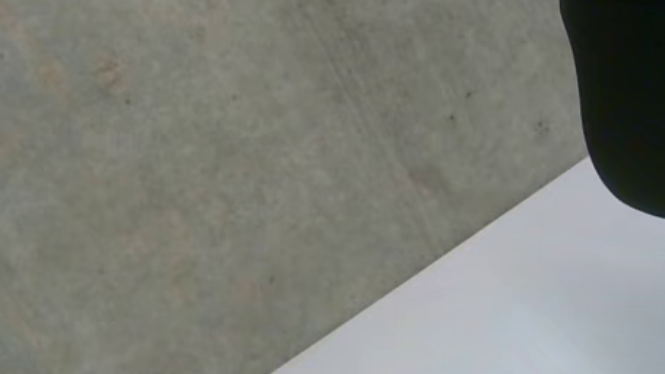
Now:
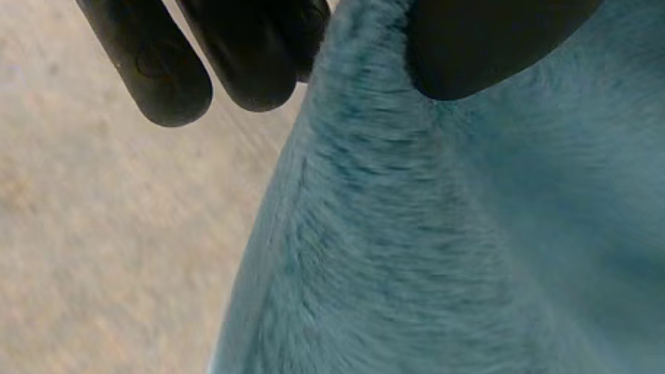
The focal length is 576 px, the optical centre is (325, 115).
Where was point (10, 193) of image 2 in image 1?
[108, 81]
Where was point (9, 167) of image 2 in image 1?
[110, 56]
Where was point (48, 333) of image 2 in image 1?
[126, 217]
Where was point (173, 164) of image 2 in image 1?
[261, 80]
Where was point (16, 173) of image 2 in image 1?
[116, 63]
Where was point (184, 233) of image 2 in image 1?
[262, 147]
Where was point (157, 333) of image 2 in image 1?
[223, 236]
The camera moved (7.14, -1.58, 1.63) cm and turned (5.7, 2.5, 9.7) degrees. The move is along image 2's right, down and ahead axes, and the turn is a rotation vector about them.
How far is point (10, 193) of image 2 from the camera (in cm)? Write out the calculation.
Same point in image 1: (108, 81)
Lens distortion: small
With the camera's turn undone = (108, 81) rotated by (-5.7, -2.5, -9.7) degrees = (81, 178)
Shift in x = 81 - 10 = 71 px
Pixels from centre = 81 - 325 = -244 px
Depth = (focal length * move right - pixels from centre * move ahead) / shift = (576 * 7.14 - (-244) * 1.63) / 71 = (4112.64 - (-397.72)) / 71 = 4510.36 / 71 = 63.5 cm
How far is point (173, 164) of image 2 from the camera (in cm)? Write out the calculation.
Same point in image 1: (261, 80)
Lens distortion: small
With the camera's turn undone = (261, 80) rotated by (-5.7, -2.5, -9.7) degrees = (235, 151)
Shift in x = 235 - 173 = 62 px
Pixels from centre = 235 - 325 = -90 px
Depth = (focal length * move right - pixels from centre * move ahead) / shift = (576 * 7.14 - (-90) * 1.63) / 62 = (4112.64 - (-146.7)) / 62 = 4259.34 / 62 = 68.7 cm
